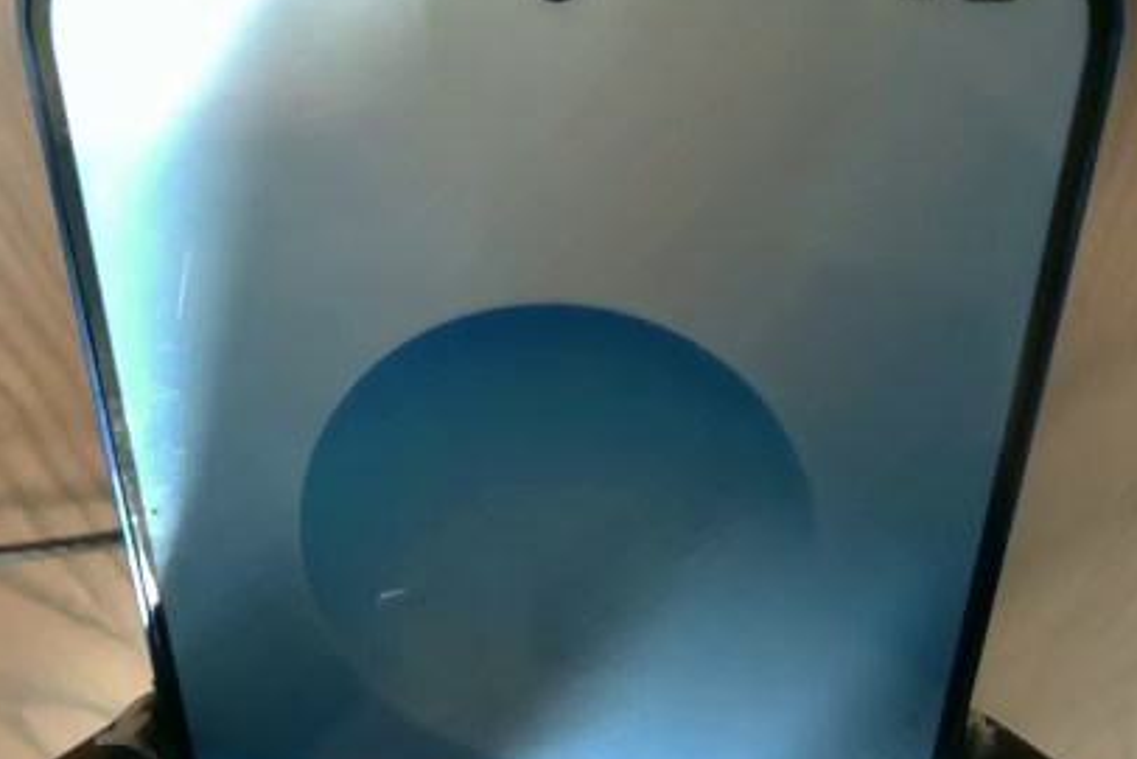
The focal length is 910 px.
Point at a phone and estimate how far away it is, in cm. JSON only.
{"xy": [569, 231], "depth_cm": 6.9}
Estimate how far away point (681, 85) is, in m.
0.065
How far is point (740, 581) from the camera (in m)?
0.081
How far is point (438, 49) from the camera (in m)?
0.064
